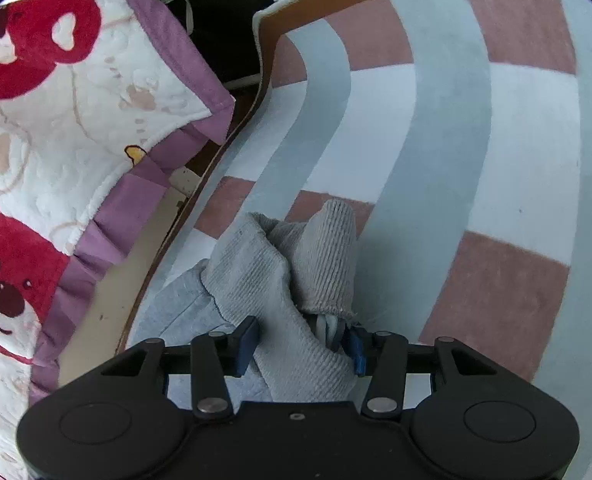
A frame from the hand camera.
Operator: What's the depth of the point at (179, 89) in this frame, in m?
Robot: roughly 0.214 m
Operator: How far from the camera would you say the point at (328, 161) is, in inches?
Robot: roughly 8.4 in
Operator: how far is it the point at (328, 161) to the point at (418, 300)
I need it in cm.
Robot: roughly 12.6 cm
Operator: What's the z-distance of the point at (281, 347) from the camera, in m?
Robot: roughly 0.117 m
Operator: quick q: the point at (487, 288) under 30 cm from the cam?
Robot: yep
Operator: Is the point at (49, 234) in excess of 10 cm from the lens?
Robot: yep
